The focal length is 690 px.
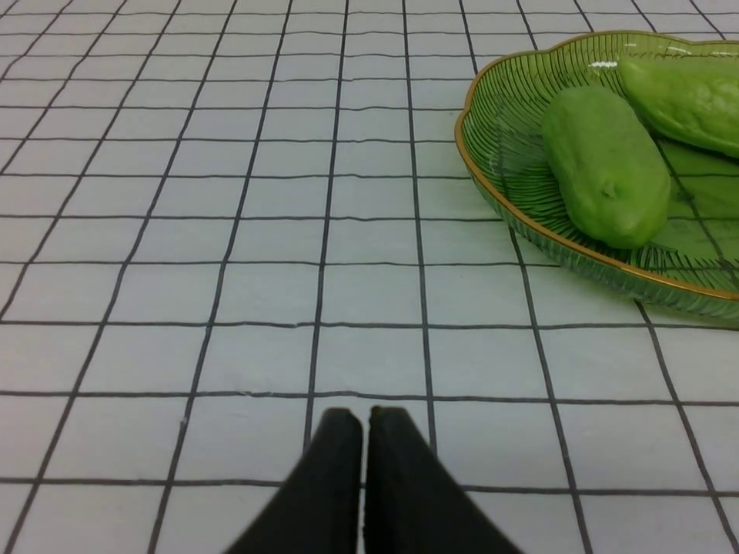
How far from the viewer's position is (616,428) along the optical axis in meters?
0.268

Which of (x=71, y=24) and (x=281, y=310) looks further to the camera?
(x=71, y=24)

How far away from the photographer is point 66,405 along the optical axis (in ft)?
0.888

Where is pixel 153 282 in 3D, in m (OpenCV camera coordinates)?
(-0.102, 0.002, 0.326)

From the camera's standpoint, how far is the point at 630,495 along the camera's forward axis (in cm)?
24.6

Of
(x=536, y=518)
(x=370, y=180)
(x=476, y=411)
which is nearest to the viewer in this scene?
(x=536, y=518)

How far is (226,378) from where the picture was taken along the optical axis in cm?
28.2

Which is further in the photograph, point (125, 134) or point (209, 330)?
point (125, 134)

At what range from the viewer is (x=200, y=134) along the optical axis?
1.397ft

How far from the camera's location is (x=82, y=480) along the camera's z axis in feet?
0.808

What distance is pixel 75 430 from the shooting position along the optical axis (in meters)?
0.262

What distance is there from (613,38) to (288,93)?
20.8 cm

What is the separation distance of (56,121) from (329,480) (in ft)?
1.363

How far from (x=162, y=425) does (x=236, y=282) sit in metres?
0.083

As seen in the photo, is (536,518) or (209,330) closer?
(536,518)

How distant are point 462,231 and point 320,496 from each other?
0.928 ft

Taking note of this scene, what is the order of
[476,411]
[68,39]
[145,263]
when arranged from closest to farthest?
[476,411]
[145,263]
[68,39]

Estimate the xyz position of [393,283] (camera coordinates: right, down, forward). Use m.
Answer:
(0.011, 0.003, 0.327)

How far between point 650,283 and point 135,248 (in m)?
0.237

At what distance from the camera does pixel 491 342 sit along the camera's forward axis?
0.299 metres

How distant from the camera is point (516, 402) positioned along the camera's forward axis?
276 millimetres

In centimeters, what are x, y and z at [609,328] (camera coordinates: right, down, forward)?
(10.5, 2.2, 30.7)

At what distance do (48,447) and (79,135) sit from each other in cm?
23.4
